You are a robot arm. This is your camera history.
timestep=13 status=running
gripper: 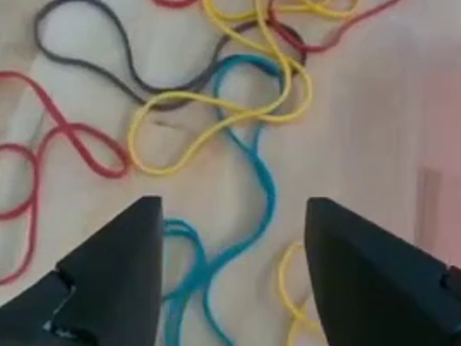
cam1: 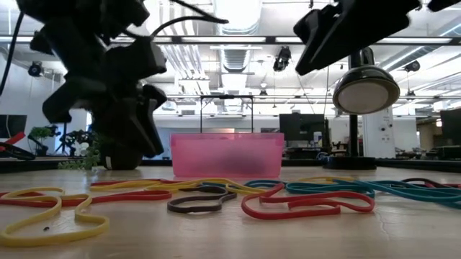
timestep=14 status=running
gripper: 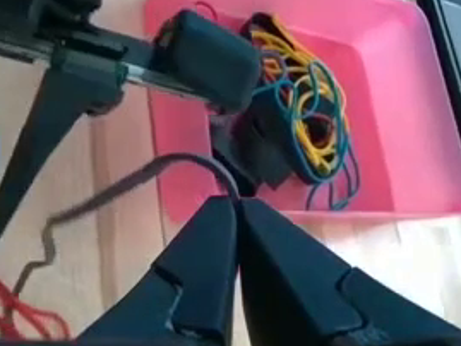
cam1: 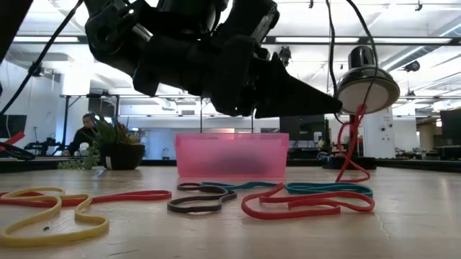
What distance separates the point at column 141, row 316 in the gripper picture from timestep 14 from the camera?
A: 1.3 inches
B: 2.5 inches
B
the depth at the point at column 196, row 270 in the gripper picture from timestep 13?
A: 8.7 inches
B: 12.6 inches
A
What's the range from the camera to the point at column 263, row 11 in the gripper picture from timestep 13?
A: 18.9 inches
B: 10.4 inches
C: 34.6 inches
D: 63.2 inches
B
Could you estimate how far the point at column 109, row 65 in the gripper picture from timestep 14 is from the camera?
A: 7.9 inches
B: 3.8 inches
A
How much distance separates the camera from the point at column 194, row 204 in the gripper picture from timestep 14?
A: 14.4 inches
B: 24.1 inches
A
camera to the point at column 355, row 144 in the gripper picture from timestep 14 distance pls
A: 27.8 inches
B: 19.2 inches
B
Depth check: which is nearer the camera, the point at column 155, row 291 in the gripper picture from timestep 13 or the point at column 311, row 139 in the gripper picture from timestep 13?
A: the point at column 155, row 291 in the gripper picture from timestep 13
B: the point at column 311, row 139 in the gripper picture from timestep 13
A
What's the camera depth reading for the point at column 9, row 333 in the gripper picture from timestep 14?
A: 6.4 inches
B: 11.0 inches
B
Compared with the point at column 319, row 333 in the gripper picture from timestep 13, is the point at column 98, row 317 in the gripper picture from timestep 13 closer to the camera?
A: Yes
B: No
A
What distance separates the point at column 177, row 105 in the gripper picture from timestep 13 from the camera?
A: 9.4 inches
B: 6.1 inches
A
